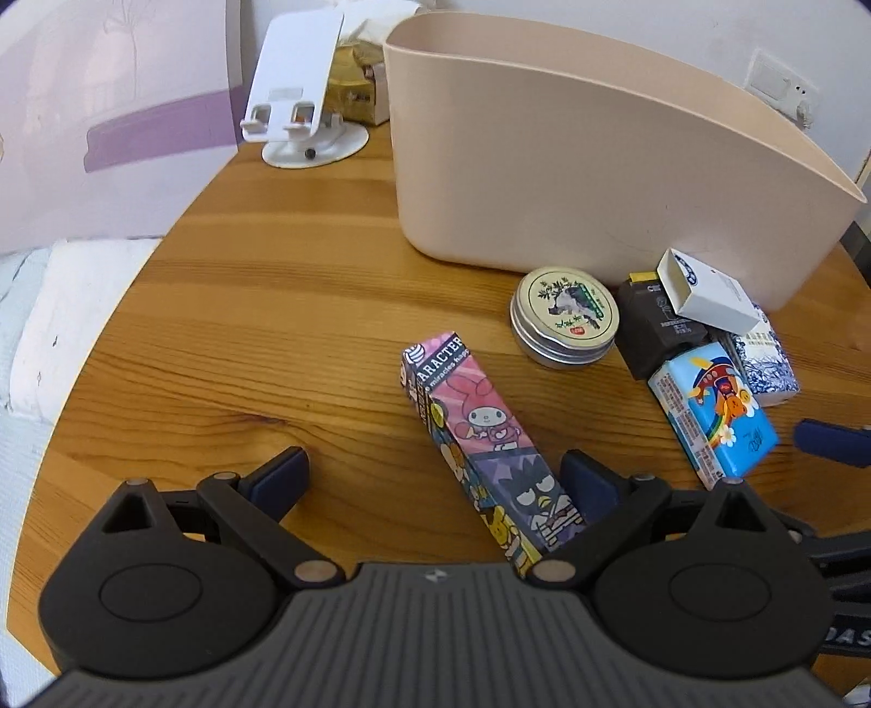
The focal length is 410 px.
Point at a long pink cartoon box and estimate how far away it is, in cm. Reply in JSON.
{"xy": [485, 440], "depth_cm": 14.0}
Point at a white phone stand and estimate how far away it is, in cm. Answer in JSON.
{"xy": [297, 97], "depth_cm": 24.3}
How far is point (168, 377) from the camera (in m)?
0.175
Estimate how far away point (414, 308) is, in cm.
20.6
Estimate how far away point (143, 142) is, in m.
0.474
